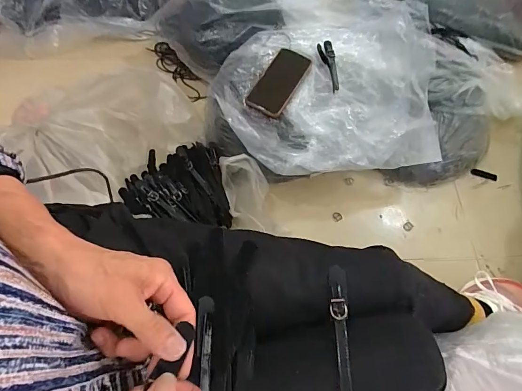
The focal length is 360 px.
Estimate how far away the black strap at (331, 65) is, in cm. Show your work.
Edges: (319, 43), (335, 92)
Real size ~ 11.5 cm
Size in pixels = sqrt((335 - 319)**2 + (92 - 43)**2) = 52 px
Distance from the camera = focal length * real size / size in pixels = 360 * 11.5 / 52 = 79.6 cm
